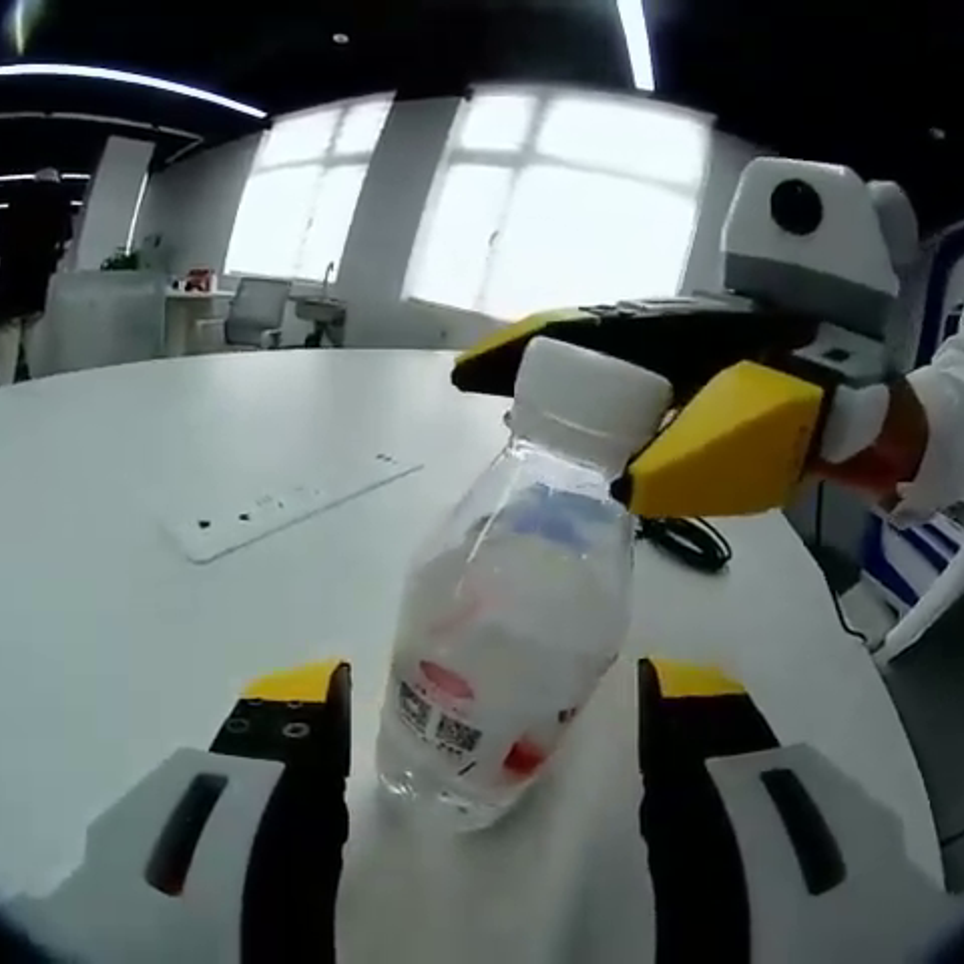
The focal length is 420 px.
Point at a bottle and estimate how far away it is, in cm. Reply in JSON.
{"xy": [515, 601], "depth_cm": 7.8}
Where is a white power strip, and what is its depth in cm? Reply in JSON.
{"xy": [207, 531], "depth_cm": 25.0}
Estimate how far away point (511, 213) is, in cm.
230.4
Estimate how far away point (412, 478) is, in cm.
43.1
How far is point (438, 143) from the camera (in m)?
2.259
